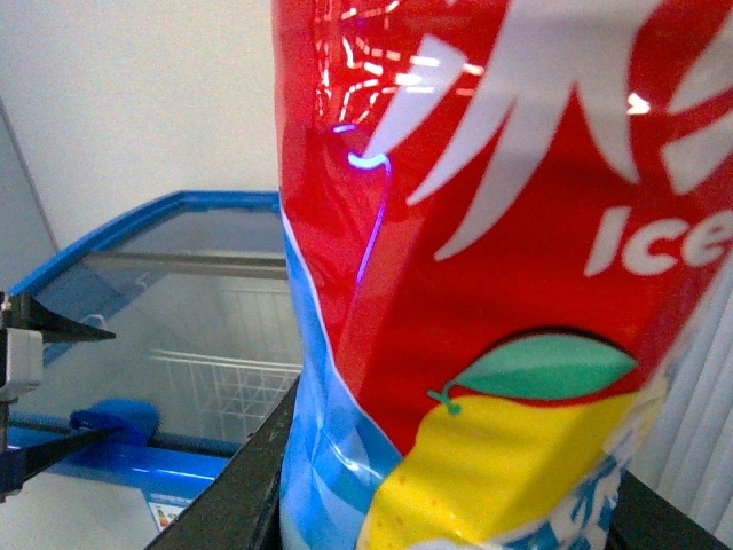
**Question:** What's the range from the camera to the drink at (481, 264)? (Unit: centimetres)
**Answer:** I'd say 5.4 cm.

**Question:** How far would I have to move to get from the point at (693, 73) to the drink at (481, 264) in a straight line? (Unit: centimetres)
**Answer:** Approximately 3.0 cm.

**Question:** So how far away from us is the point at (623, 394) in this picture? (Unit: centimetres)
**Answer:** Somewhere near 5.7 cm.

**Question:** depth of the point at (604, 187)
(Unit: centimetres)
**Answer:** 5.1 cm or so.

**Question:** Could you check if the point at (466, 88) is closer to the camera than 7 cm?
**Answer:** Yes.

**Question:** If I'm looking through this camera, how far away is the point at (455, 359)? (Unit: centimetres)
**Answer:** Maybe 5.7 cm.

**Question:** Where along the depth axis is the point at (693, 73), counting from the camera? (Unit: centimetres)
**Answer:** Roughly 4.9 cm from the viewpoint.

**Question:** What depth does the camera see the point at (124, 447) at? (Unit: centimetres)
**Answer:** I'd estimate 41.1 cm.

